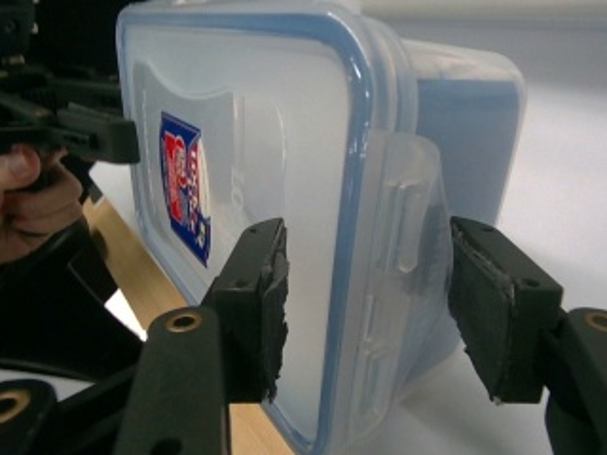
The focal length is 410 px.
Looking at this photo, would you say point 82,402 is nearer to the camera than point 418,173?
Options: No | Yes
Yes
From this vantage point, how far off is point 264,194?
Options: 8.1 cm | 13.7 cm | 23.1 cm
13.7 cm
For this image, determine the depth of point 395,177.
Options: 12.8 cm | 8.4 cm | 19.6 cm
8.4 cm
Camera-to-point 260,90 range?
Options: 11.9 cm | 24.1 cm | 5.8 cm | 48.9 cm
11.9 cm
I want to know how far point 82,402 is from point 260,90.
Options: 8.8 cm | 17.6 cm | 4.4 cm | 2.2 cm
8.8 cm
Determine whether point 268,296 is located at a distance greater than 5 cm from the camera.
Options: No | Yes
Yes
